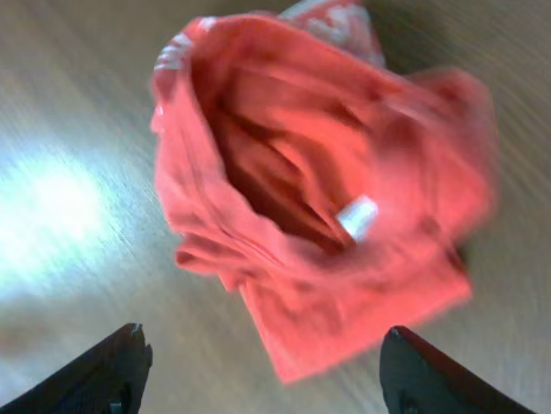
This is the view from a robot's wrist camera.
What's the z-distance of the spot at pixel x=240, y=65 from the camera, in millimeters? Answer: Maybe 232mm.
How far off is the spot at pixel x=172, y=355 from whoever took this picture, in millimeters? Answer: 295mm, roughly.
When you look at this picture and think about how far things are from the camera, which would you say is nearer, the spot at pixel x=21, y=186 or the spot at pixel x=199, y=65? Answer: The spot at pixel x=199, y=65 is closer.
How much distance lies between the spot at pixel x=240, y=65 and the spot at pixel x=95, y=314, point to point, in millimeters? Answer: ~237mm
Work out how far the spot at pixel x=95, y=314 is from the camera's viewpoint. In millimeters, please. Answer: Looks like 318mm.
